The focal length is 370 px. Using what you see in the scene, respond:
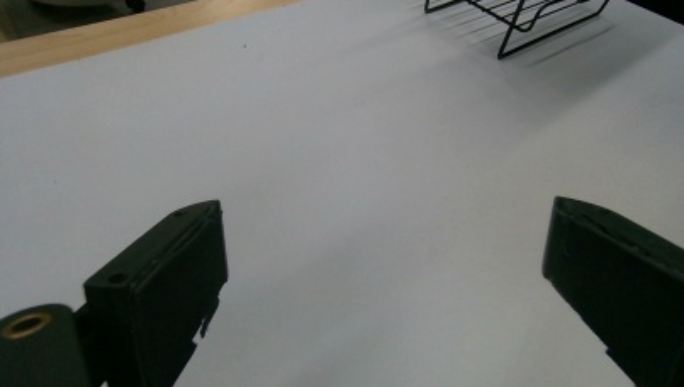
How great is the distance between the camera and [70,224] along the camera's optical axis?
22.2cm

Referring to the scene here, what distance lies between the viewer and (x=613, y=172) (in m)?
0.275

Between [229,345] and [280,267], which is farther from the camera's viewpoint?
[280,267]

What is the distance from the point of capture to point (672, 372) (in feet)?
0.200

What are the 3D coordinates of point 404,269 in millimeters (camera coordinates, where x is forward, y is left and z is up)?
(216, -37, -44)

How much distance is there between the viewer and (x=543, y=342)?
0.194 meters

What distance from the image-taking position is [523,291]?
21.1cm

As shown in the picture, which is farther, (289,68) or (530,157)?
(289,68)

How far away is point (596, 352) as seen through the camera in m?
0.192

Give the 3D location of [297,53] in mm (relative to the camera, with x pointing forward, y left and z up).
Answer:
(348, 42, 132)

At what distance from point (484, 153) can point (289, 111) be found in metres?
0.156

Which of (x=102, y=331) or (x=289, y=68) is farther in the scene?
(x=289, y=68)

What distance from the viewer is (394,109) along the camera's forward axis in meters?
0.306

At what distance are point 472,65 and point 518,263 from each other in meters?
0.213

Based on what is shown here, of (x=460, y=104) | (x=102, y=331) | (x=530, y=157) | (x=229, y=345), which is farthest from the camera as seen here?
(x=460, y=104)

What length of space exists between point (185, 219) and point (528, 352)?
0.187 metres

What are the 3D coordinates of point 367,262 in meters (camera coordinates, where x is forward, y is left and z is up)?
(0.218, -0.015, -0.041)

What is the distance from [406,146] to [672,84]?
0.295 m

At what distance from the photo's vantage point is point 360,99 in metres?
0.312

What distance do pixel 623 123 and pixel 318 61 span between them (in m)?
0.274

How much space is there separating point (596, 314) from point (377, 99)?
0.855 ft

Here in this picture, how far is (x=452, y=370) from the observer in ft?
0.599

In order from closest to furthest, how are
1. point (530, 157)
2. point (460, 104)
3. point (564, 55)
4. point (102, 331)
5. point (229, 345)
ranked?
point (102, 331)
point (229, 345)
point (530, 157)
point (460, 104)
point (564, 55)
